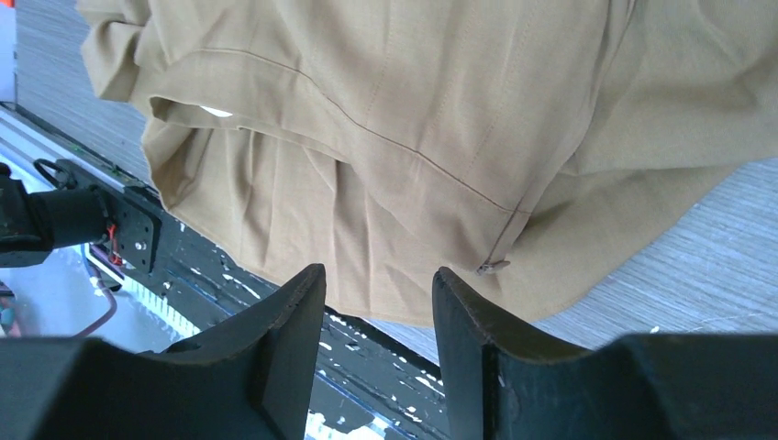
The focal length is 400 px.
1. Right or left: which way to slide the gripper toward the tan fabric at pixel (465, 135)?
The answer is right.
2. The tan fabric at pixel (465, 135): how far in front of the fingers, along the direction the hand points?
Around 8.3 cm to go.
